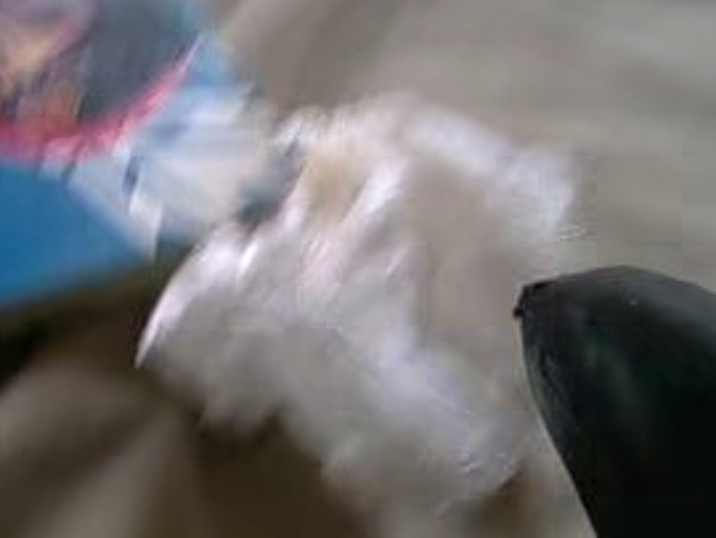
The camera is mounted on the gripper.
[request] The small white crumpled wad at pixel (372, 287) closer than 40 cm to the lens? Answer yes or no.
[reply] yes
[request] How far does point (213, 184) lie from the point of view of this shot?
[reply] 16.8 cm
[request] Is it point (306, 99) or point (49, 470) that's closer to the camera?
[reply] point (49, 470)
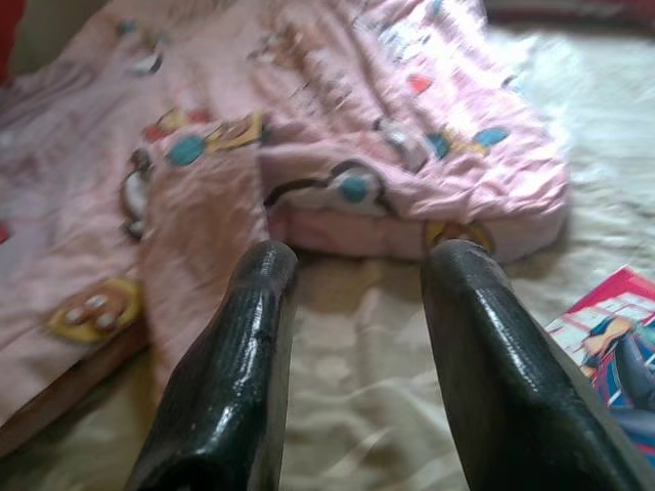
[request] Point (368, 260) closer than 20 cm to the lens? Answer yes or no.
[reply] no
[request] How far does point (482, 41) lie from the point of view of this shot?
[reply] 80.5 cm
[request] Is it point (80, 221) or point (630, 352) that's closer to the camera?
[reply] point (630, 352)
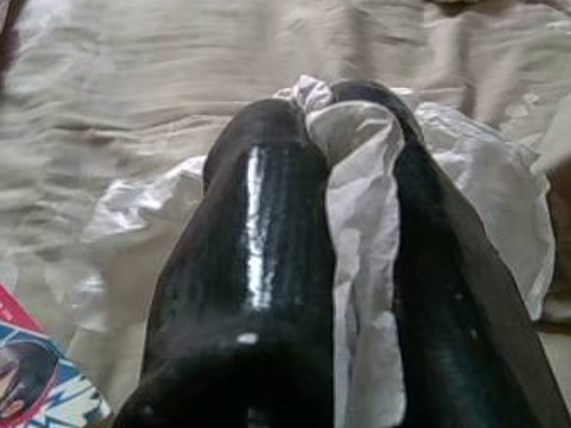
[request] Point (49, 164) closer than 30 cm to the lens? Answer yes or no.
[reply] no
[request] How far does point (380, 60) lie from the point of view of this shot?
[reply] 56.2 cm
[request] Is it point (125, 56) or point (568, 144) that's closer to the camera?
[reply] point (568, 144)
